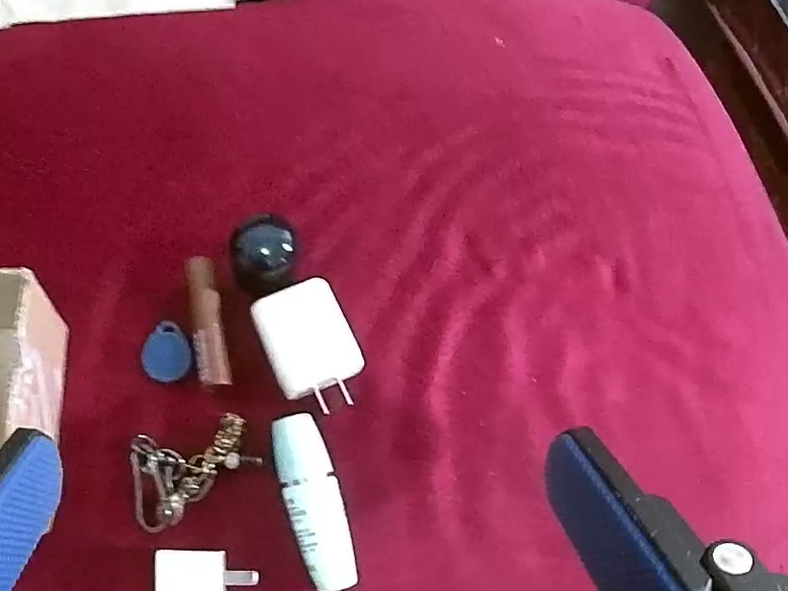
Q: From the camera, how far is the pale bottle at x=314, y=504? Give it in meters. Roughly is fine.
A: 0.26 m
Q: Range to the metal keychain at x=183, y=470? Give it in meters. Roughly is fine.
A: 0.29 m
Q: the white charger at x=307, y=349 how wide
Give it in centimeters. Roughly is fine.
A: 5 cm
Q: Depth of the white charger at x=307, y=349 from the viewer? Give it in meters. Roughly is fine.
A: 0.30 m
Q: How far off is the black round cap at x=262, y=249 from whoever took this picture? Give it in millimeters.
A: 307 mm
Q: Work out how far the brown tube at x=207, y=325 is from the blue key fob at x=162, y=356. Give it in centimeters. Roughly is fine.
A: 3 cm
